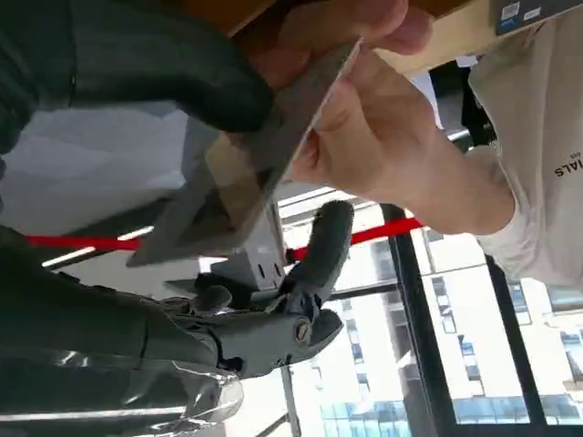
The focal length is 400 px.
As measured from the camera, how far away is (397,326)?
384.8cm

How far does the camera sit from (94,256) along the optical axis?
3.911 meters

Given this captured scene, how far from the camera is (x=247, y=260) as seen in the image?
4.202 feet

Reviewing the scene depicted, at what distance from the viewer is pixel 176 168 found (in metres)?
2.960

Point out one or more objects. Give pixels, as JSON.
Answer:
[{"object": "card", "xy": [249, 174]}]

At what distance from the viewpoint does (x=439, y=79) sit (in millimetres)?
818

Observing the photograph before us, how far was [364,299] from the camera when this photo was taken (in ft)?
13.173

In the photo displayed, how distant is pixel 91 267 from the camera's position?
3905 mm
